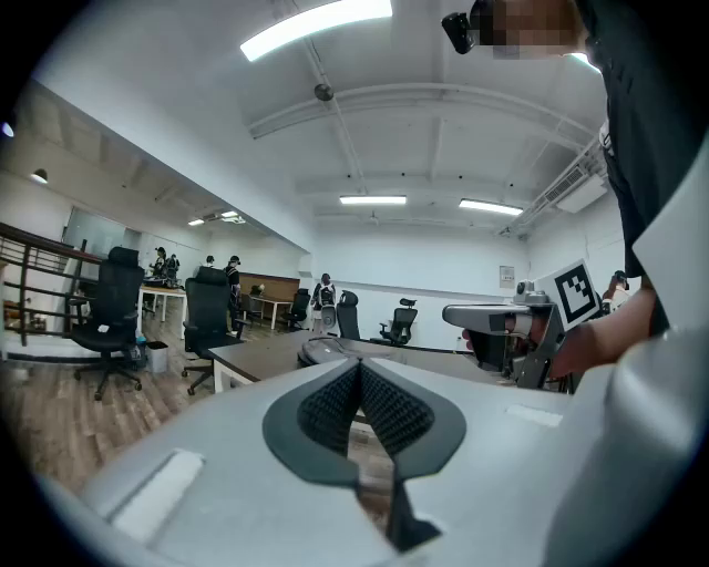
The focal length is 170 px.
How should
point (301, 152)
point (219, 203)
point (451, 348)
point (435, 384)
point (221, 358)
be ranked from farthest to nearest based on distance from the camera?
point (451, 348) > point (301, 152) > point (219, 203) > point (221, 358) > point (435, 384)

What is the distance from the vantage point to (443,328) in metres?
3.386

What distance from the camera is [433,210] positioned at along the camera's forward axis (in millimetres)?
3372

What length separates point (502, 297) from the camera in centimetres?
309.9

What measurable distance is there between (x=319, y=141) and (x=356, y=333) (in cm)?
282.7

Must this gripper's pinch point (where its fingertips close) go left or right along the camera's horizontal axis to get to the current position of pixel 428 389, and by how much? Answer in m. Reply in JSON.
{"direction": "right", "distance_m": 0.023}

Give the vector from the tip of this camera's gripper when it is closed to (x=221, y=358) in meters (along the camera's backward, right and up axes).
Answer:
(-0.371, -0.505, -0.240)

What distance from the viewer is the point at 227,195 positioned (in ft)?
5.880

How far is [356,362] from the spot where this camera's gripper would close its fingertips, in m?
0.012

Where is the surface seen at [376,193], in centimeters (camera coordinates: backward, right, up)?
(-304.5, 38.0, 167.1)

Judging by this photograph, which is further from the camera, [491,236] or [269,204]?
[491,236]

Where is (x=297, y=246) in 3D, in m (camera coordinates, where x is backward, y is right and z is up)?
(-3.647, -1.344, 0.736)

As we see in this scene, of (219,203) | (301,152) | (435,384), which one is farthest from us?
(301,152)

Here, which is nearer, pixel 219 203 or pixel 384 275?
pixel 219 203

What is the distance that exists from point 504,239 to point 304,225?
15.828 ft

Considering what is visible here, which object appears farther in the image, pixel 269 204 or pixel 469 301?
pixel 469 301

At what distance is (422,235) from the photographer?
3.689m

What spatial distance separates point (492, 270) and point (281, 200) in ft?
15.517

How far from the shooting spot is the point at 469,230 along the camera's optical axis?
135.76 inches

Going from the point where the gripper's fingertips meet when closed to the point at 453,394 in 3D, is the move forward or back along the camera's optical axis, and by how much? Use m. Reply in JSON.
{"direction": "back", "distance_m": 0.055}

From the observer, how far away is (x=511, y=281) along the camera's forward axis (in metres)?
3.080

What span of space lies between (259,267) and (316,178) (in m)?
2.994

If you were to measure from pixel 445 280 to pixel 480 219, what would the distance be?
163.1 cm

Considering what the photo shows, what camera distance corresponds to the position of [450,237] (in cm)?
353.7

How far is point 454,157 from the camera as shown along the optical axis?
2072 mm

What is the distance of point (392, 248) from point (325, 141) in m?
2.577

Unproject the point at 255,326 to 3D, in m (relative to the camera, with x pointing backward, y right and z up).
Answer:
(-3.543, -2.403, -1.131)
